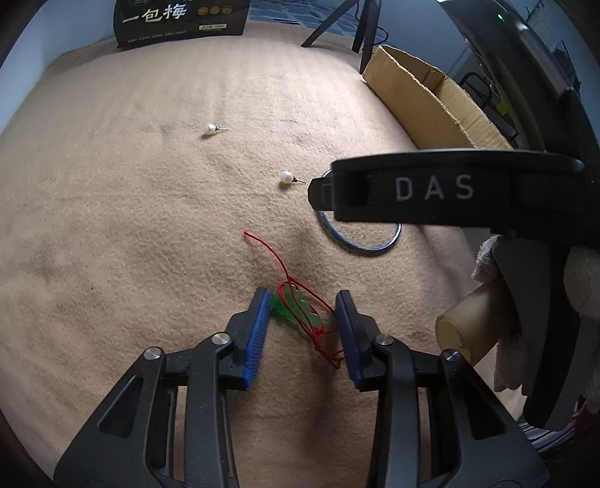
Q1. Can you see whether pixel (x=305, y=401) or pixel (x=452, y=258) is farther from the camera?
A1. Pixel (x=452, y=258).

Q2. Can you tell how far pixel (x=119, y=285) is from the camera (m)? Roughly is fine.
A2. 0.10 m.

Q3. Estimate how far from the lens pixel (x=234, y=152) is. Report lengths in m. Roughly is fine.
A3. 0.15 m.

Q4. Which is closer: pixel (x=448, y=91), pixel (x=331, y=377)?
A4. Pixel (x=331, y=377).

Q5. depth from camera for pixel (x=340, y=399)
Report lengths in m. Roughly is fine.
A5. 0.10 m.

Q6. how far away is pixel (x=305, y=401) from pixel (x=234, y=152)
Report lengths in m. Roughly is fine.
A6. 0.16 m.

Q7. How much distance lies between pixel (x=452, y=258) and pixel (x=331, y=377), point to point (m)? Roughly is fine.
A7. 0.14 m.

